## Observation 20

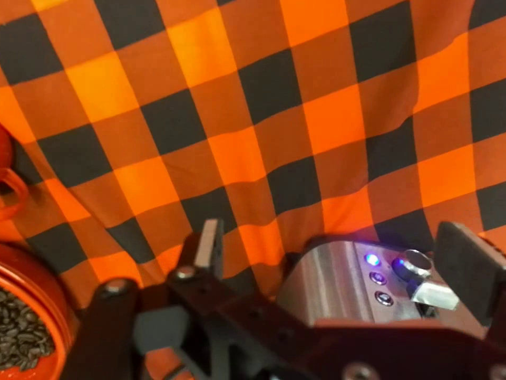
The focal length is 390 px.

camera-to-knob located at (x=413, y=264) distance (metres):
0.266
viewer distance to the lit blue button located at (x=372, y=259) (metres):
0.282
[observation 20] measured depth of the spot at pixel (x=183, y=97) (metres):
0.279
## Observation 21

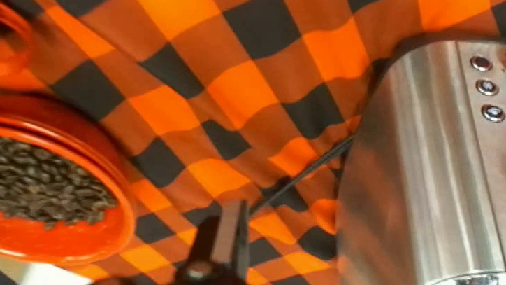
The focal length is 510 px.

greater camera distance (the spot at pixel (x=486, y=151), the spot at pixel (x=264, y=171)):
spot at pixel (x=264, y=171)
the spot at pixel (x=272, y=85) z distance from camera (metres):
0.340
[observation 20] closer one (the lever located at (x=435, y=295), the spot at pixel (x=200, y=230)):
lever located at (x=435, y=295)
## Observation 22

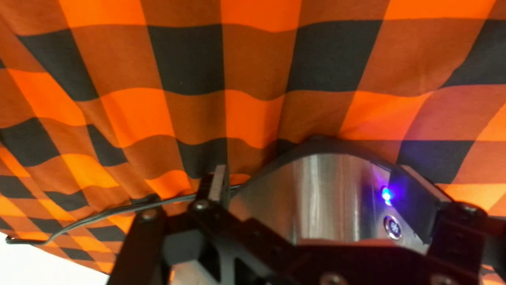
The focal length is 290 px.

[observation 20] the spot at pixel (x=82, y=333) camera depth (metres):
0.092
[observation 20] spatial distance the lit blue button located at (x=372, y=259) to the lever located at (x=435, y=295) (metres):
0.050
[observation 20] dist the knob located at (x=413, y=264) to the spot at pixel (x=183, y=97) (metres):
0.199
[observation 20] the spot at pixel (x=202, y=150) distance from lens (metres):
0.294
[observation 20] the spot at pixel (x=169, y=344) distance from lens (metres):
0.115
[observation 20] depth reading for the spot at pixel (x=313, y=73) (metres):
0.266
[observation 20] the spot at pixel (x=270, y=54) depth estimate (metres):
0.263
